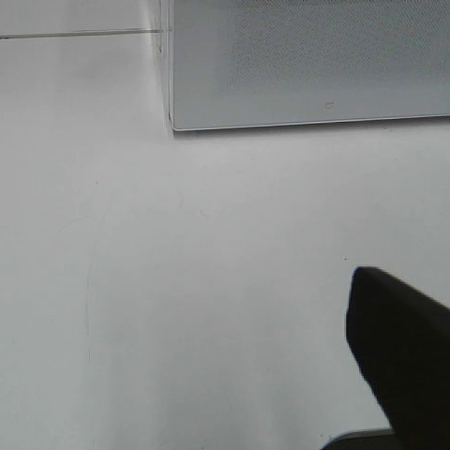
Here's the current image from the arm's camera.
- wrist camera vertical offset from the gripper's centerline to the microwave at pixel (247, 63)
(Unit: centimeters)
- 3.9 cm up
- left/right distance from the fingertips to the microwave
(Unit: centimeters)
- 8.7 cm to the right
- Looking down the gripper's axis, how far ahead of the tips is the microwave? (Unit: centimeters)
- about 38.7 cm
